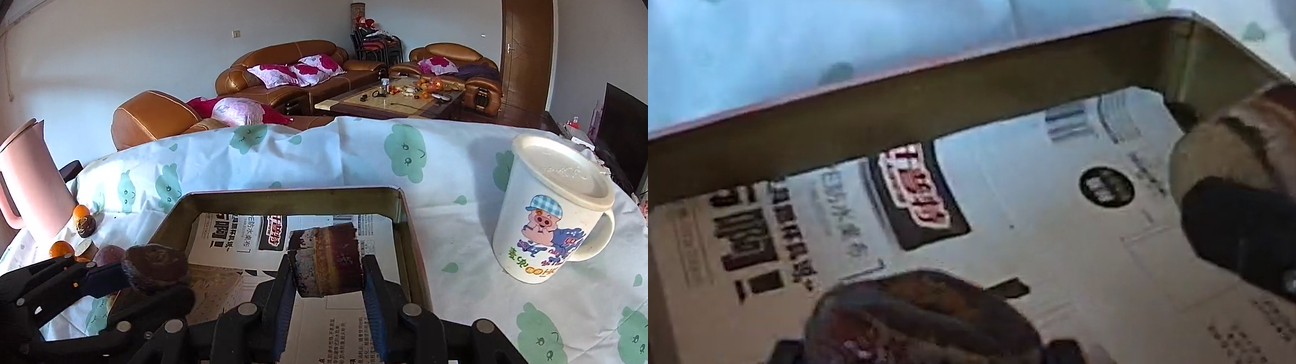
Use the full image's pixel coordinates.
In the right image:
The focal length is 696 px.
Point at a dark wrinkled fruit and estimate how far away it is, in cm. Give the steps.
Pixel: (922, 354)
Edge pixels: (804, 359), (1042, 359)
Apparent size = 1042 - 804 = 238 px
Actual size ≈ 3.5 cm
Depth = focal length × actual size / apparent size = 696 × 3.5 / 238 = 10.2 cm
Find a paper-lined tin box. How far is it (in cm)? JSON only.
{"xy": [834, 116], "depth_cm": 19.8}
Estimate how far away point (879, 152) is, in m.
0.217
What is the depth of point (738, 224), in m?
0.201
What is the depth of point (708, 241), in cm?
19.6
